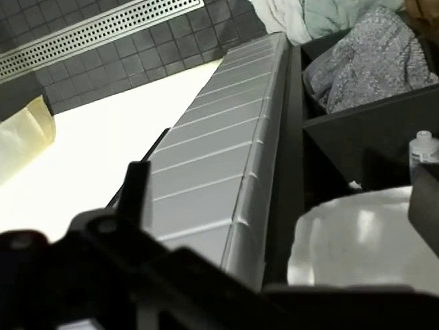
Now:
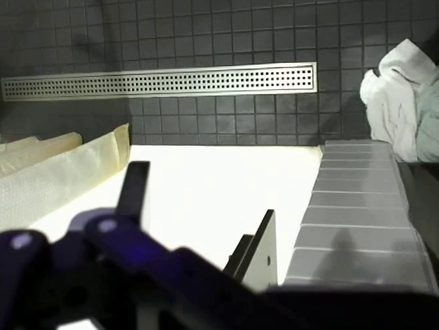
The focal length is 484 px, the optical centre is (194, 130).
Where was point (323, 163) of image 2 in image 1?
[217, 71]
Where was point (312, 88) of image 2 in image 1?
[199, 3]
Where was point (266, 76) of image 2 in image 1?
[153, 6]
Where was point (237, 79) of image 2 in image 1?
[128, 17]
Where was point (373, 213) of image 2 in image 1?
[237, 97]
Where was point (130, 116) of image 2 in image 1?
[42, 87]
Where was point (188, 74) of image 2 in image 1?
[80, 28]
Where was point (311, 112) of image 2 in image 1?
[206, 27]
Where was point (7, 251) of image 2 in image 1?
on the gripper
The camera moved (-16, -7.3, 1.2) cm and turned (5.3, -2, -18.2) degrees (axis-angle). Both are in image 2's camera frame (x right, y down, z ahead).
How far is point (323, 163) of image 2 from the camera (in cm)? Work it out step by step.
Same point in image 1: (217, 71)
Lens distortion: small
Corrected for the turn = (217, 71) rotated by (-5.3, 2, 18.2) degrees = (244, 128)
Shift in x = 244 - 323 = -79 px
Pixels from centre = 244 - 194 = 50 px
Depth = (focal length * move right - pixels from centre * move ahead) / shift = (484 * (-16) - 50 * 1.2) / (-79) = (-7744 - 60) / (-79) = -7804 / (-79) = 98.8 cm
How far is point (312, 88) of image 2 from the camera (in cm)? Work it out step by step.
Same point in image 1: (199, 3)
Lens distortion: small
Corrected for the turn = (199, 3) rotated by (-5.3, 2, 18.2) degrees = (247, 59)
Shift in x = 247 - 312 = -65 px
Pixels from centre = 247 - 194 = 53 px
Depth = (focal length * move right - pixels from centre * move ahead) / shift = (484 * (-16) - 53 * 1.2) / (-65) = (-7744 - 63.6) / (-65) = -7807.6 / (-65) = 120.1 cm
